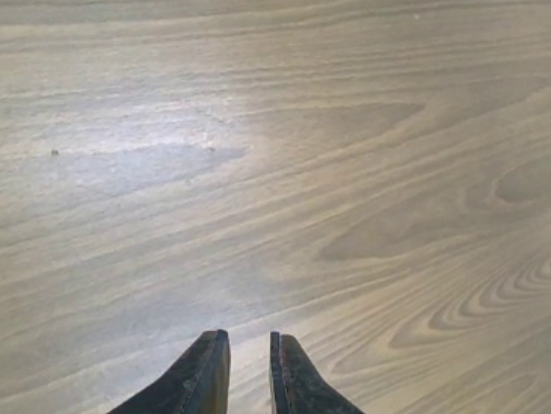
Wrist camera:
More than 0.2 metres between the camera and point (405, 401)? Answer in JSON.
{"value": true}
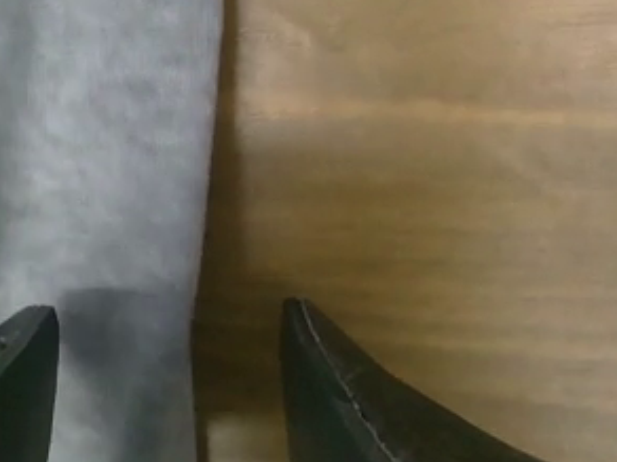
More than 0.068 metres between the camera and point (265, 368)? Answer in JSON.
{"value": true}
